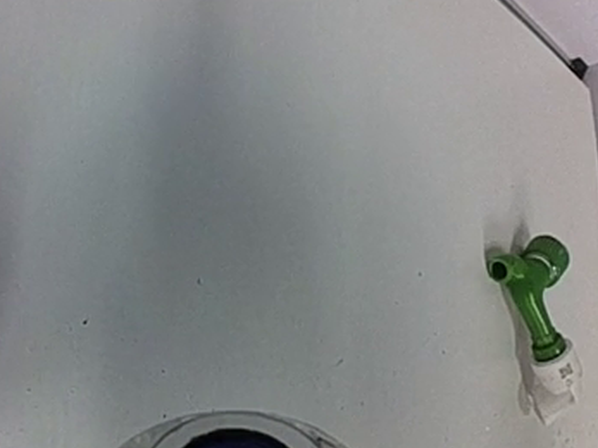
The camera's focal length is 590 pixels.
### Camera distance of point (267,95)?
Estimated at 286 mm.

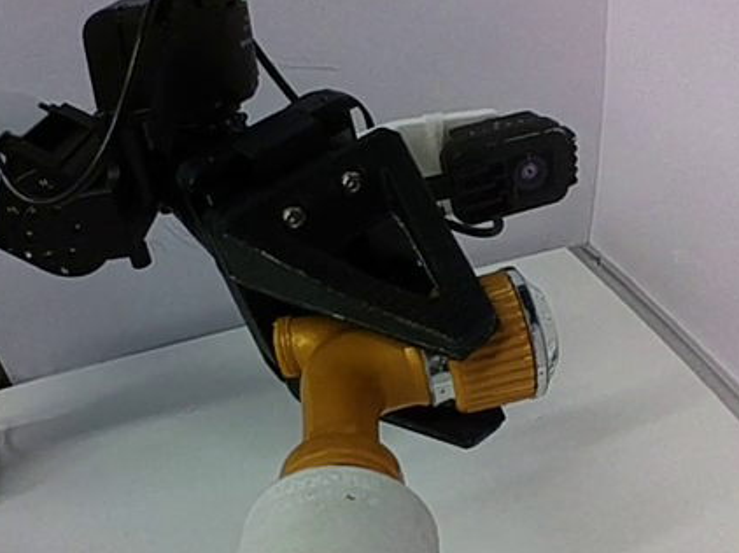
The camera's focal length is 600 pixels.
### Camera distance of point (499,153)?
Estimated at 228 mm.

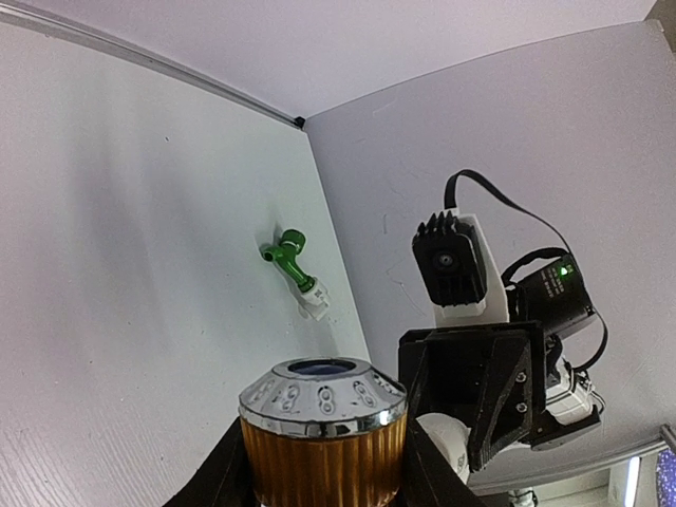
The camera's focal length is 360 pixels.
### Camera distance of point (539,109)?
Estimated at 662 mm.

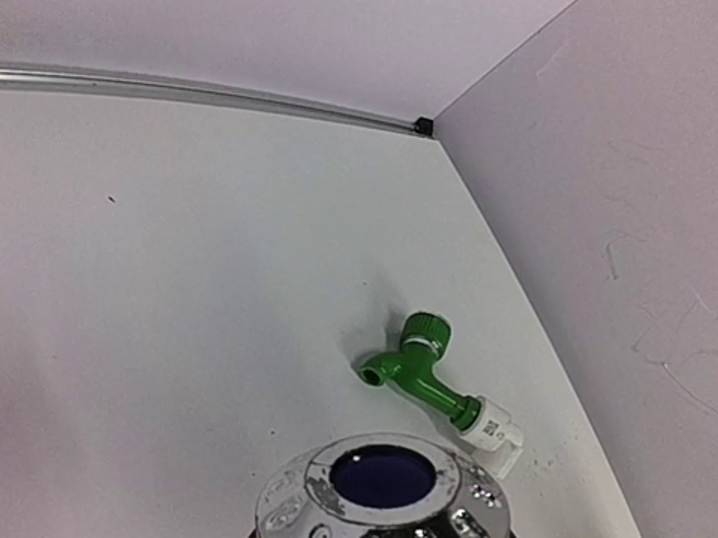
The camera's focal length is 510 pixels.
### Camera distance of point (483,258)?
Estimated at 588 mm.

